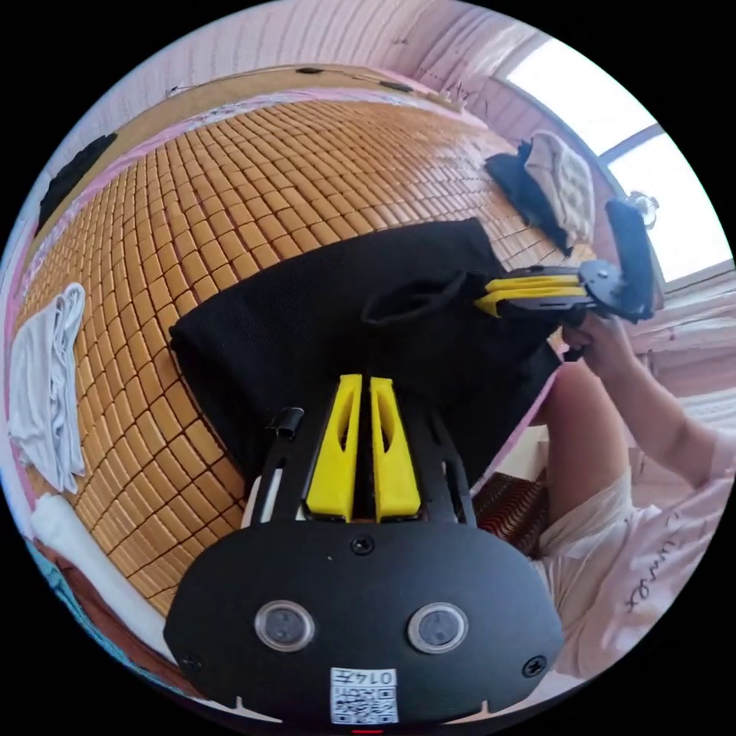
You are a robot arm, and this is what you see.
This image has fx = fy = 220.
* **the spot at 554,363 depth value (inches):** 10.3
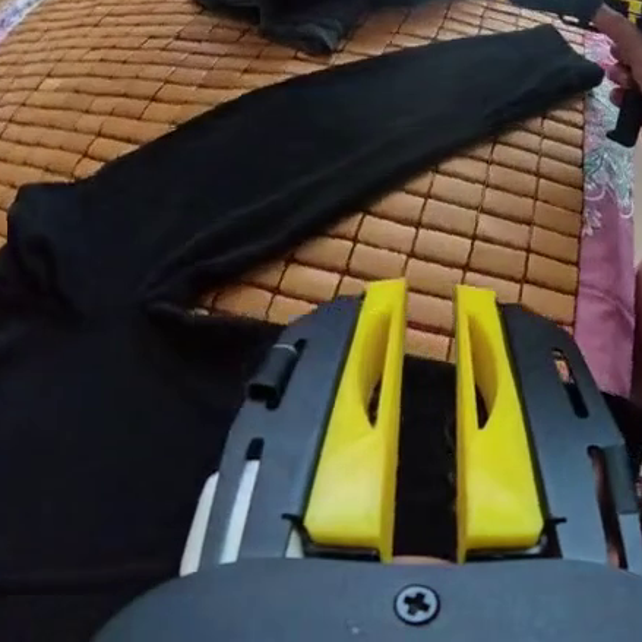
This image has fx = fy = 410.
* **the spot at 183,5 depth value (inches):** 14.7
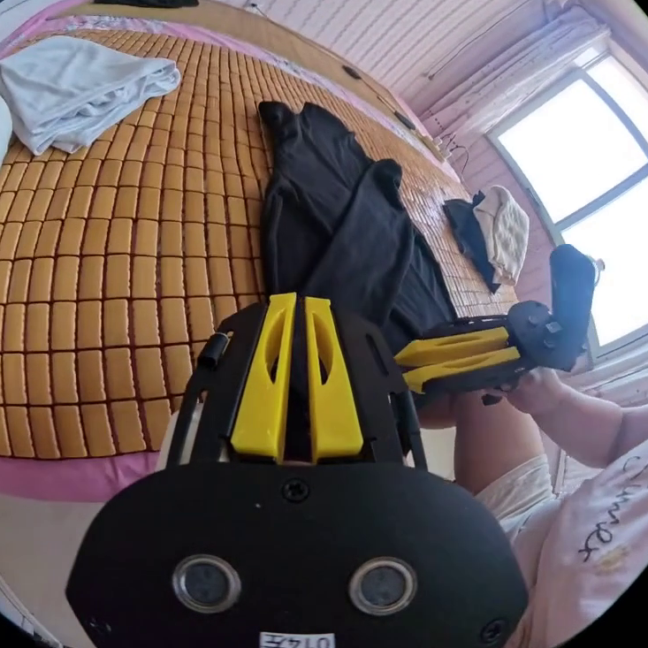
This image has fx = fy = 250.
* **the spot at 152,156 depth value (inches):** 7.0
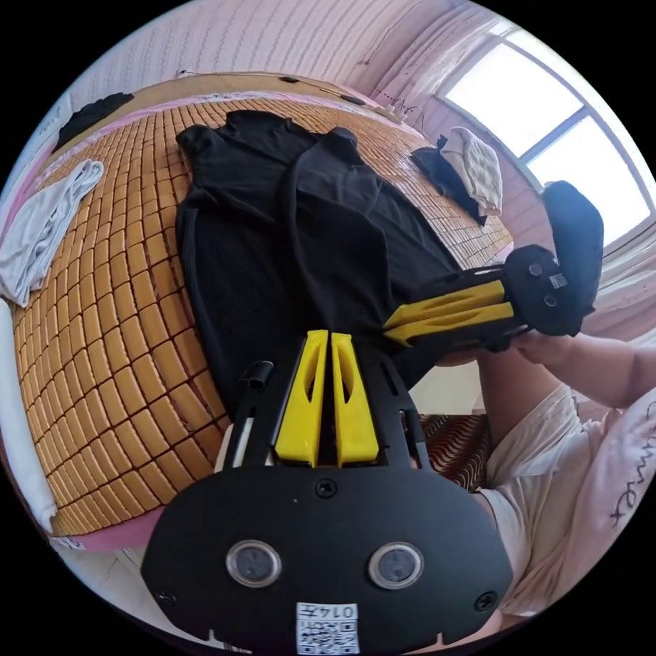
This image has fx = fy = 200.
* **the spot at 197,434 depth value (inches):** 4.6
